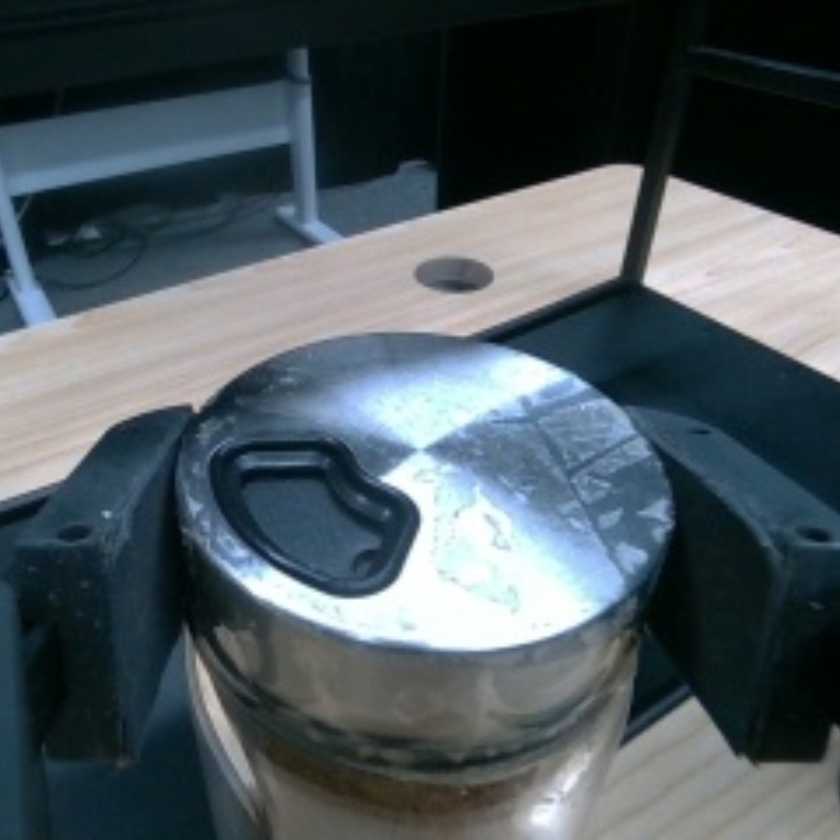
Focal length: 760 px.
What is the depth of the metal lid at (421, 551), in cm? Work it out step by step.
True size ≈ 4.3 cm
Opposite edges: (194, 551), (659, 551)
Size in pixels = 659 - 194 = 465 px
Depth = focal length * true size / size in pixels = 760 * 4.3 / 465 = 7.0 cm
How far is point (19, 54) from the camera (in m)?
0.213
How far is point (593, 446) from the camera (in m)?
0.079
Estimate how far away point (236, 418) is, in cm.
8.4
